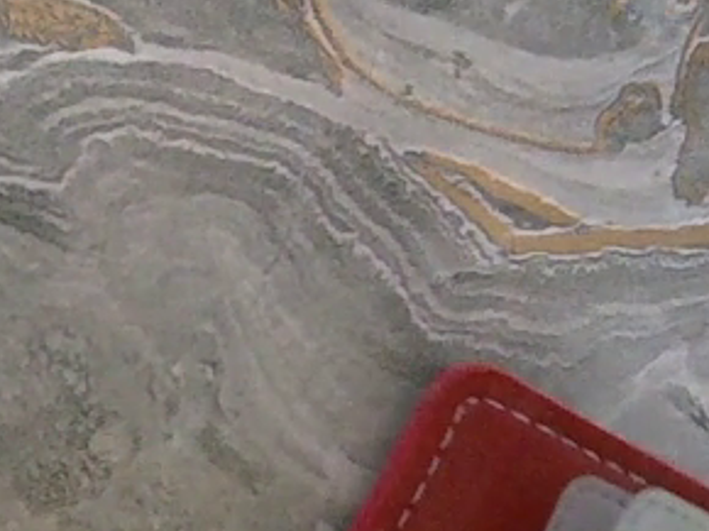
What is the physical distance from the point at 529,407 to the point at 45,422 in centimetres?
5.0

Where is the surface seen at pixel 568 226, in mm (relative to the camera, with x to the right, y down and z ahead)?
(23, -4, 109)

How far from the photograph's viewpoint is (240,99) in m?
0.091

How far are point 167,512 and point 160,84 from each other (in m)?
0.040

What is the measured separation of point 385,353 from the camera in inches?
3.92

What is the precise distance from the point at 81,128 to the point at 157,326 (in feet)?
0.064

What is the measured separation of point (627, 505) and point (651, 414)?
0.014 metres

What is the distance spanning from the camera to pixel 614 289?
112mm

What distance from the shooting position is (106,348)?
0.087m

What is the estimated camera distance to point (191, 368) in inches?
3.56

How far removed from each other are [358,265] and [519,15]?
32 millimetres

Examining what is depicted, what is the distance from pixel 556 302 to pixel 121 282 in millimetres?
48

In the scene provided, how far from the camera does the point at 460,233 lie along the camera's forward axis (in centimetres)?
10.3

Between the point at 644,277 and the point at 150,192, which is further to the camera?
the point at 644,277

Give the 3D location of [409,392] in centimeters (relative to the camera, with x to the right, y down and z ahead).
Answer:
(0.5, 1.3, 10.1)

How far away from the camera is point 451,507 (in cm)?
10.1

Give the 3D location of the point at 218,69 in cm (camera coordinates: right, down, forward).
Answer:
(-1.3, -1.9, 9.0)

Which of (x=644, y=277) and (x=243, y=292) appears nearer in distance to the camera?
(x=243, y=292)

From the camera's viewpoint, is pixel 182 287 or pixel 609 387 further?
pixel 609 387

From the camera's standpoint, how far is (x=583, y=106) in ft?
0.357

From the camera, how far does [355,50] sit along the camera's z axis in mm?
96
